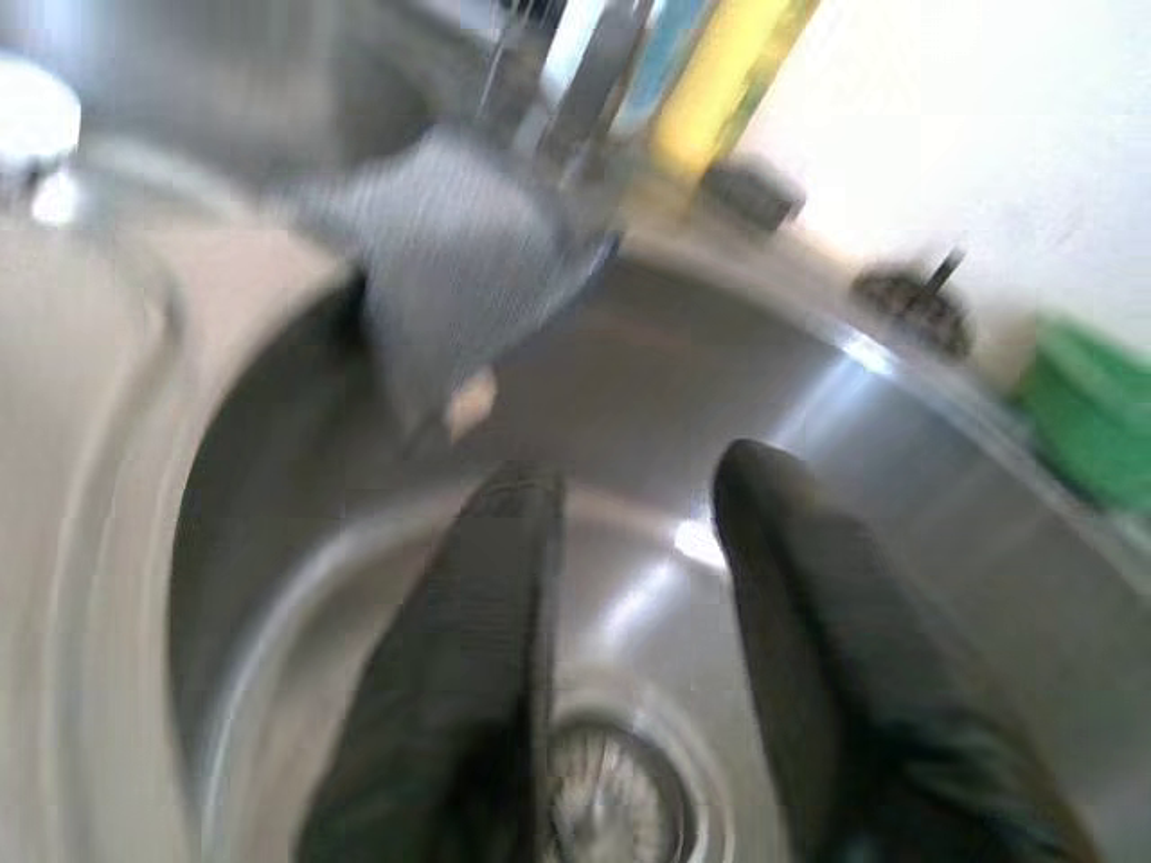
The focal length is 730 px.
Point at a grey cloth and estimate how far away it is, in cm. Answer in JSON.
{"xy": [473, 252], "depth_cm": 27.0}
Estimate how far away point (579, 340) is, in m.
0.327
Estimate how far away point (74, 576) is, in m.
0.118
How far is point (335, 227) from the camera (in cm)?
24.3
